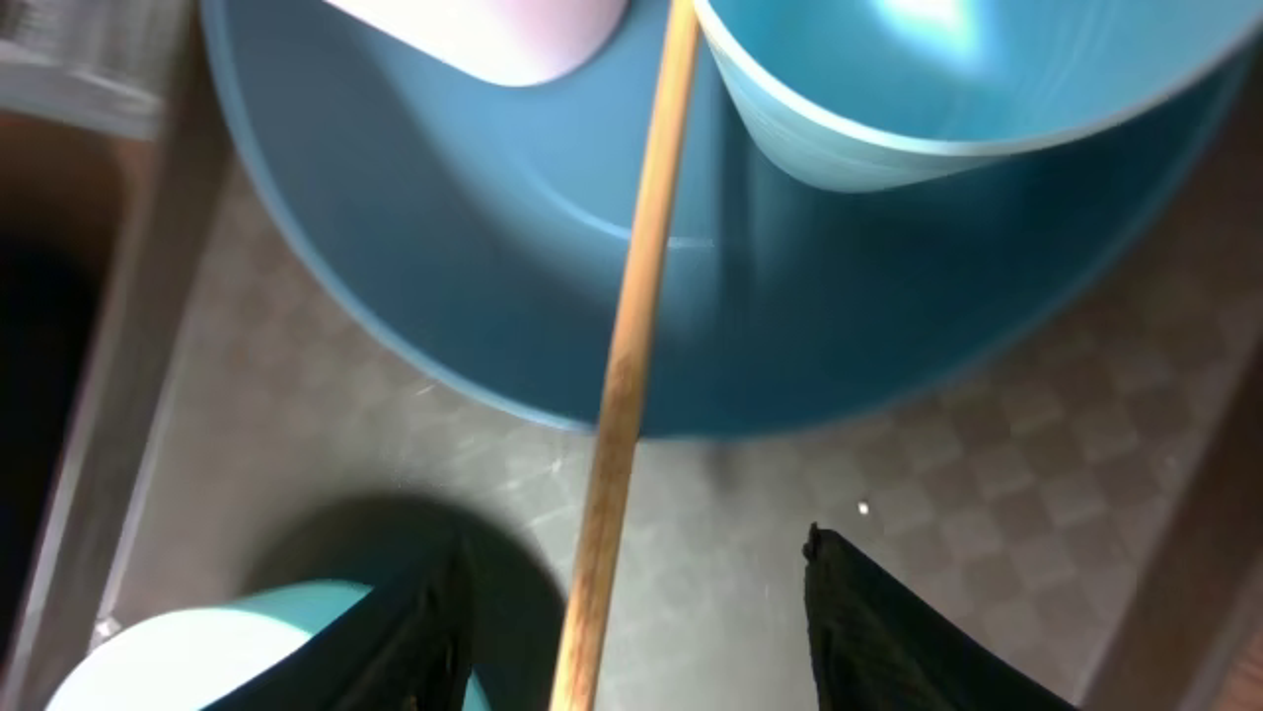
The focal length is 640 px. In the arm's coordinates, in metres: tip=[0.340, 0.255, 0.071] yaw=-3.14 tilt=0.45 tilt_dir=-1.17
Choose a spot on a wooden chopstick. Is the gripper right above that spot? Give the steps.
Wooden chopstick: pixel (656, 198)
Going straight down, the gripper lands at: (679, 476)
Gap right in the picture ≈ -0.001 m
Gap up in the picture ≈ 0.064 m
Picture right, in the arm's axes = (cos(yaw), sin(yaw)) = (cos(-3.14), sin(-3.14)) = (-1.000, -0.002)
Picture up, in the arm's axes = (-sin(yaw), cos(yaw)) = (0.002, -1.000)
Move = gap right * picture right + gap up * picture up = -0.001 * (-1.000, -0.002) + 0.064 * (0.002, -1.000) = (0.001, -0.064) m
New position = tip + move = (0.340, 0.255) + (0.001, -0.064) = (0.341, 0.191) m
Distance to move = sqrt(0.001^2 + (-0.064)^2) = 0.064 m
Lined up (within 0.02 m)? 0.064 >= 0.02, so no
